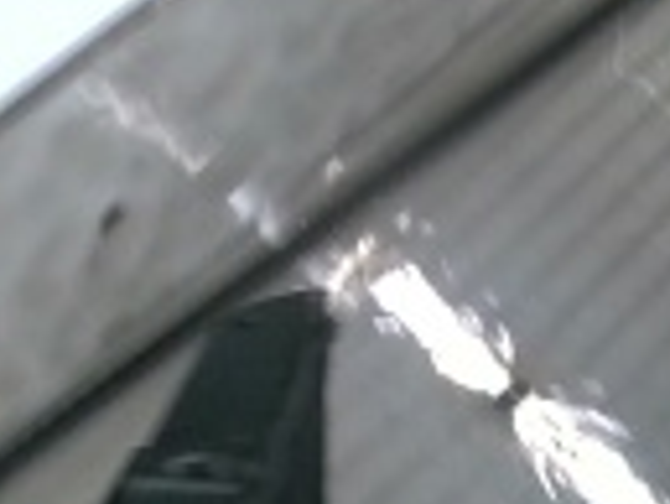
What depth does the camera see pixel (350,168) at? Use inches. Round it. I'd say 11 inches.
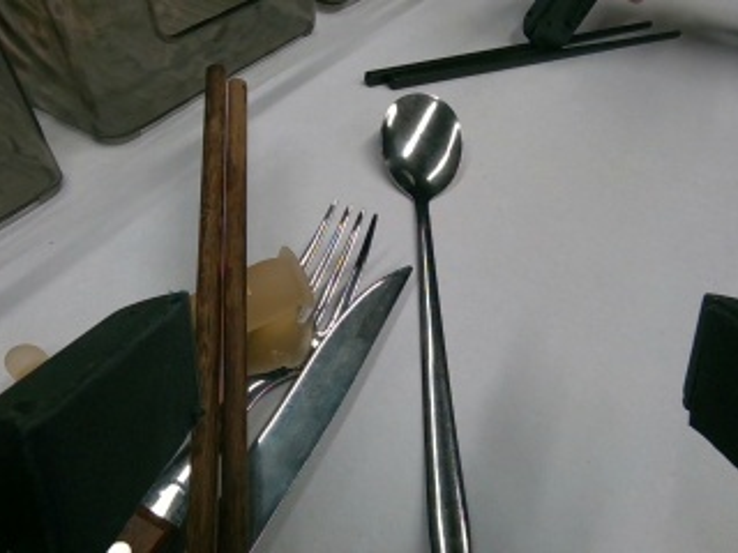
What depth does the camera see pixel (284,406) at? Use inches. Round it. I'd say 6 inches.
